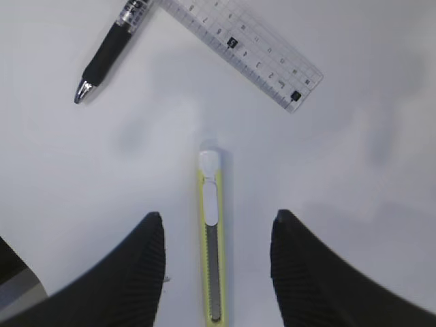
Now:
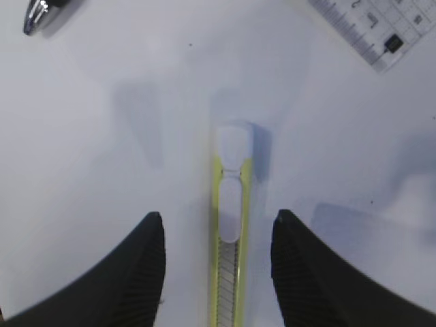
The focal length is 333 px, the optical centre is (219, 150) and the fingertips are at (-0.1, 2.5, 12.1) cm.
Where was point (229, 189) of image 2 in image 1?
[209, 190]
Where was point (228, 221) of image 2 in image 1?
[210, 211]
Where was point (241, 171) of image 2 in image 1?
[215, 178]
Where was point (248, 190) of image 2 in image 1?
[221, 190]
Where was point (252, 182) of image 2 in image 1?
[223, 185]
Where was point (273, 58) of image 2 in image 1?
[228, 106]
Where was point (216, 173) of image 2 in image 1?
[200, 180]
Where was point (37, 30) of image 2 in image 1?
[82, 101]
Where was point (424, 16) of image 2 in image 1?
[310, 80]
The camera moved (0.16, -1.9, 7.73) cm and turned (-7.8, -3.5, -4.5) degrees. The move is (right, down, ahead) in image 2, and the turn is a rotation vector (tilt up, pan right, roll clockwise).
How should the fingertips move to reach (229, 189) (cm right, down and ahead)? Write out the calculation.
Match in image 1: (209, 190)
Lens distortion: small
Without the rotation = (209, 190) rotated by (7.8, 3.5, 4.5) degrees = (228, 144)
Parallax in y = 144 − 189 = -45 px
Pixels from centre = 144 − 150 = -6 px
Depth = (focal length × move down − pixels from centre × move ahead) ÷ parallax = (333 × (-1.9) − (-6) × 7.73) ÷ (-45) = (-632.7 − (-46.38)) ÷ (-45) = -586.32 ÷ (-45) = 13.0 cm
Right of the camera = (x − centre x) × depth ÷ focal length = (229 − 219) × 13.0 ÷ 333 = 0.4 cm
Down from the camera = (y − centre y) × depth ÷ focal length = (189 − 150) × 13.0 ÷ 333 = 1.5 cm
Offset = (right, down, depth) − fingertips = (0.4, 1.5, 13.0) − (-0.1, 2.5, 12.1) = (0.5, -1.0, 0.9) cm
Between the fingers? maybe
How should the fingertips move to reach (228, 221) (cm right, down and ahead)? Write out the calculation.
Match in image 1: (210, 211)
Lens distortion: small
Without the rotation = (210, 211) rotated by (7.8, 3.5, 4.5) degrees = (227, 165)
Parallax in y = 165 − 221 = -56 px
Pixels from centre = 165 − 150 = 15 px
Depth = (focal length × move down − pixels from centre × move ahead) ÷ parallax = (333 × (-1.9) − 15 × 7.73) ÷ (-56) = (-632.7 − 115.95) ÷ (-56) = -748.65 ÷ (-56) = 13.4 cm
Right of the camera = (x − centre x) × depth ÷ focal length = (228 − 219) × 13.4 ÷ 333 = 0.4 cm
Down from the camera = (y − centre y) × depth ÷ focal length = (221 − 150) × 13.4 ÷ 333 = 2.9 cm
Offset = (right, down, depth) − fingertips = (0.4, 2.9, 13.4) − (-0.1, 2.5, 12.1) = (0.5, 0.4, 1.3) cm
Between the fingers? maybe
